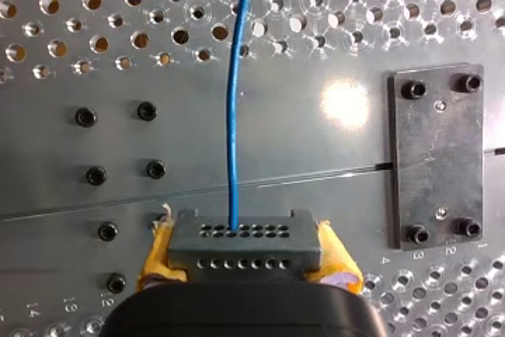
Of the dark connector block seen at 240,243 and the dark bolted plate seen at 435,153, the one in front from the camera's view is the dark connector block.
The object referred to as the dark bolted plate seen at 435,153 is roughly 10 centimetres long.
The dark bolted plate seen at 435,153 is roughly 5 centimetres across.
